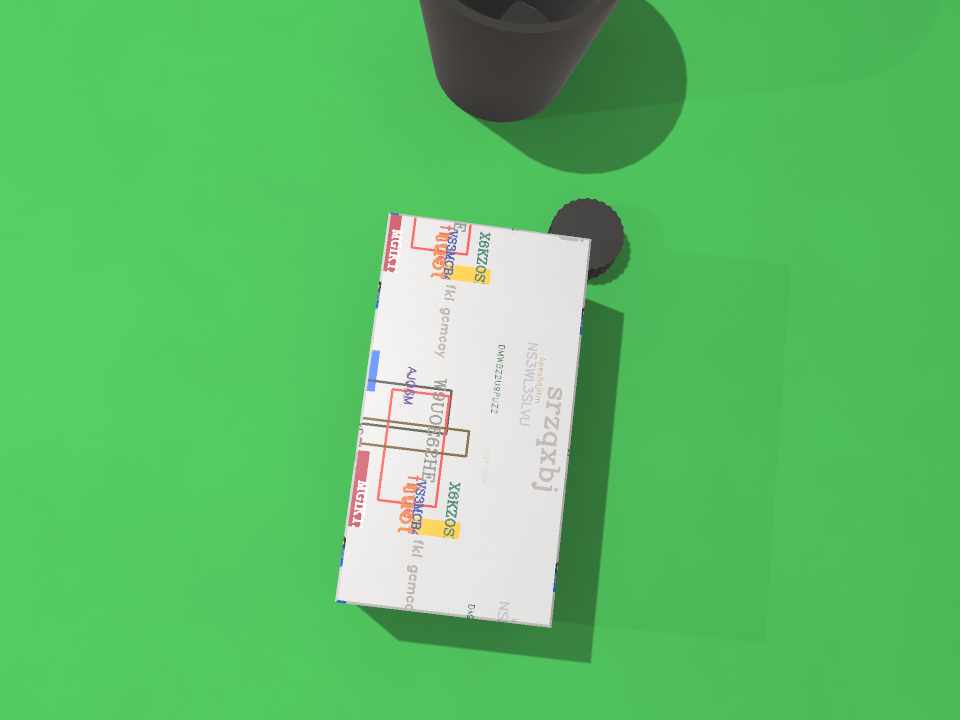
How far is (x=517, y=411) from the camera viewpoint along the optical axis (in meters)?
0.362

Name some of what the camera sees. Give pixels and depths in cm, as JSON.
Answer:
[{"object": "cap", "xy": [594, 227], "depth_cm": 43.0}]

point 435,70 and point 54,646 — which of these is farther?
point 435,70

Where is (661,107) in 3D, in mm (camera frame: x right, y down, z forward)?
(73, -101, 458)

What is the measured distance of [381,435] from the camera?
1.173ft

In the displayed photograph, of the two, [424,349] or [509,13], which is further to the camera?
[509,13]

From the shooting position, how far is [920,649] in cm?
42.5

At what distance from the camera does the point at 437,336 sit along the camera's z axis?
364 millimetres

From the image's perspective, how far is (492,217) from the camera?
0.445 m

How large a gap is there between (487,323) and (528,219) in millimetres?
92

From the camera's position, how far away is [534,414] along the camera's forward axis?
0.362 m

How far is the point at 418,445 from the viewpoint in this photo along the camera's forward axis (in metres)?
0.358

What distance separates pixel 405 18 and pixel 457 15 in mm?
109

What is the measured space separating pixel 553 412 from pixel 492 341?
0.030 meters

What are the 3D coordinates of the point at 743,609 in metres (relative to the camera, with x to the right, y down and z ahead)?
(0.098, 0.093, 0.424)

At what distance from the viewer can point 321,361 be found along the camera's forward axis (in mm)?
431

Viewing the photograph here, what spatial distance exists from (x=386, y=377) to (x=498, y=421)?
38 millimetres

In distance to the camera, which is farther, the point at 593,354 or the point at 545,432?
the point at 593,354
